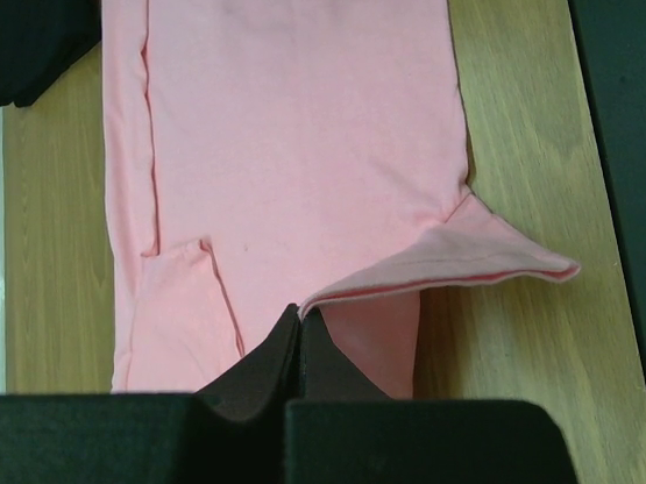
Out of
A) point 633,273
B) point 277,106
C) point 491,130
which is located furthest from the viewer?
point 277,106

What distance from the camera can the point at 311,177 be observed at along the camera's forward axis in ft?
1.117

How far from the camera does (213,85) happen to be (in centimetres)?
40.8

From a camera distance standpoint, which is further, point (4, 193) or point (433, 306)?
point (4, 193)

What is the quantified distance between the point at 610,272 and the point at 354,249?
151mm

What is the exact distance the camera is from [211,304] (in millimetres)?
382

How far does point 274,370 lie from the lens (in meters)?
0.089

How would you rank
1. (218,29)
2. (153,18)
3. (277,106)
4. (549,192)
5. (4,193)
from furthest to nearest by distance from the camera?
(4,193) → (153,18) → (218,29) → (277,106) → (549,192)

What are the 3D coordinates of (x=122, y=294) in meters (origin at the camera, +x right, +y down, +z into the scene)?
(-0.199, 0.053, 0.448)

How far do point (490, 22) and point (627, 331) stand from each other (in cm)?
19.2

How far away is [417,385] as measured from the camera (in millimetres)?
282

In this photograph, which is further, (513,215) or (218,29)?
(218,29)

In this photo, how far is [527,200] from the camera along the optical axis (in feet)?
0.843

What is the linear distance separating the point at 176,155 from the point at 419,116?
239 millimetres

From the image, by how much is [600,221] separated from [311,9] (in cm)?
25.6

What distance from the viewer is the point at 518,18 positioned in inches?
10.58

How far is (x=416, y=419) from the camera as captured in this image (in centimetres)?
3.1

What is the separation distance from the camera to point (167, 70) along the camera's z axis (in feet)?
1.464

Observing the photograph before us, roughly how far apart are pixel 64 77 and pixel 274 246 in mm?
410

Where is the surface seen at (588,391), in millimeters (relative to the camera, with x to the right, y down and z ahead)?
(138, 78, 232)

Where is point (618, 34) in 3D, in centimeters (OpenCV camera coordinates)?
(15.5, -10.9, 24.0)

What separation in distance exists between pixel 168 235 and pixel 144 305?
0.228 ft

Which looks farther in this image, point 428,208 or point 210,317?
point 210,317
